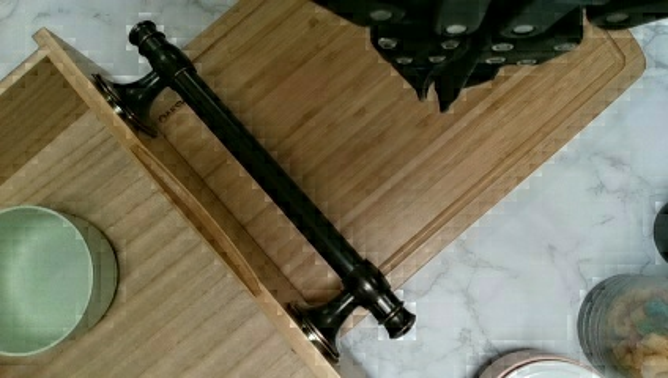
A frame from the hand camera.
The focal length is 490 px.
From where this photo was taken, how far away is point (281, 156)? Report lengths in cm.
about 45 centimeters
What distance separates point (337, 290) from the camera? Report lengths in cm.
about 43 centimeters
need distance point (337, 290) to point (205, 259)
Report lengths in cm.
about 12 centimeters
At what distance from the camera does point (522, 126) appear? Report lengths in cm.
about 44 centimeters
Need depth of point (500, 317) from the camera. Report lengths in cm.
about 44 centimeters
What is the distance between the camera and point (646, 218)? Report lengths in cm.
about 44 centimeters
